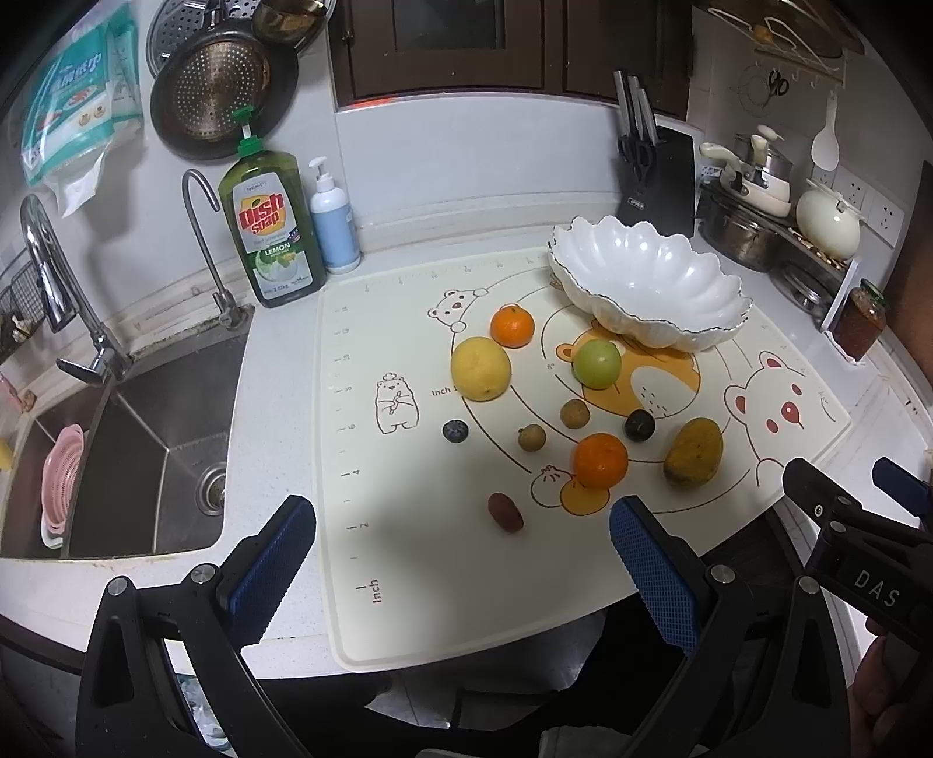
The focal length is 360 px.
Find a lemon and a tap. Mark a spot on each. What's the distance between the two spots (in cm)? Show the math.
Lemon: pixel (481, 367), depth ≈ 30.2 cm
Tap: pixel (231, 316), depth ≈ 45.7 cm
Difference across the image ≈ 38.1 cm
Depth difference = 45.7 - 30.2 = 15.5 cm
Total distance = √(difference across the image² + depth difference²) = √(38.1² + 15.5²) = 41.1 cm
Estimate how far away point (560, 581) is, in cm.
22.7
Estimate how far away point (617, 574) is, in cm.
22.5
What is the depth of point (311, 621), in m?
0.209
